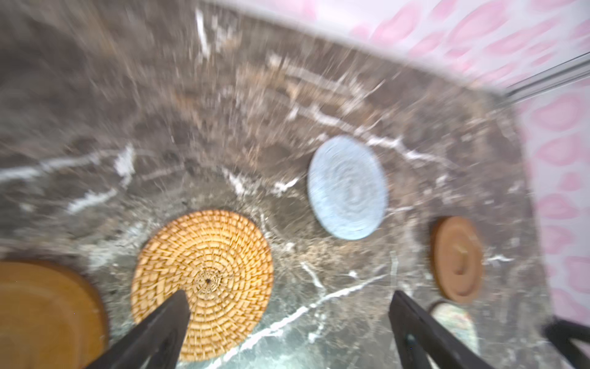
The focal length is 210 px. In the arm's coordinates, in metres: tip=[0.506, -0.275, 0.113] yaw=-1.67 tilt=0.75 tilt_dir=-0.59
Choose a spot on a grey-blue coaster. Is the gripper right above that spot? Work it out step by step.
Grey-blue coaster: pixel (347, 183)
Going straight down, the gripper lands at: (241, 267)
Gap right in the picture ≈ 0.114 m
Gap up in the picture ≈ 0.076 m
Picture right, in the arm's axes = (cos(yaw), sin(yaw)) = (cos(-1.67), sin(-1.67)) = (-0.099, -0.995)
Picture up, in the arm's axes = (-sin(yaw), cos(yaw)) = (0.995, -0.099)
Move = gap right × picture right + gap up × picture up = 0.114 × (-0.099, -0.995) + 0.076 × (0.995, -0.099) = (0.064, -0.121) m
Target = tip + move = (0.506, -0.275) + (0.064, -0.121) = (0.570, -0.396) m
Length of the move = √(0.064² + (-0.121)²) = 0.137 m
Lined up (within 0.02 m)? 0.137 ≥ 0.02, so no
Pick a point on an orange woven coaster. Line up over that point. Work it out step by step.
Orange woven coaster: pixel (207, 256)
Going straight down, the gripper lands at: (241, 267)
Gap right in the picture ≈ -0.027 m
Gap up in the picture ≈ 0.009 m
Picture right, in the arm's axes = (cos(yaw), sin(yaw)) = (cos(-1.67), sin(-1.67)) = (-0.099, -0.995)
Picture up, in the arm's axes = (-sin(yaw), cos(yaw)) = (0.995, -0.099)
Move = gap right × picture right + gap up × picture up = -0.027 × (-0.099, -0.995) + 0.009 × (0.995, -0.099) = (0.012, 0.026) m
Target = tip + move = (0.506, -0.275) + (0.012, 0.026) = (0.518, -0.249) m
Length of the move = √(0.012² + 0.026²) = 0.029 m
Lined up before moving (within 0.02 m)? 0.029 ≥ 0.02, so no
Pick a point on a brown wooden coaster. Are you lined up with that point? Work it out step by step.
Brown wooden coaster: pixel (458, 267)
Going straight down, the gripper lands at: (241, 267)
Gap right in the picture ≈ 0.298 m
Gap up in the picture ≈ -0.021 m
Picture right, in the arm's axes = (cos(yaw), sin(yaw)) = (cos(-1.67), sin(-1.67)) = (-0.099, -0.995)
Picture up, in the arm's axes = (-sin(yaw), cos(yaw)) = (0.995, -0.099)
Move = gap right × picture right + gap up × picture up = 0.298 × (-0.099, -0.995) + (-0.021) × (0.995, -0.099) = (-0.050, -0.294) m
Target = tip + move = (0.506, -0.275) + (-0.050, -0.294) = (0.456, -0.569) m
Length of the move = √((-0.050)² + (-0.294)²) = 0.298 m
Lined up (within 0.02 m)? 0.298 ≥ 0.02, so no
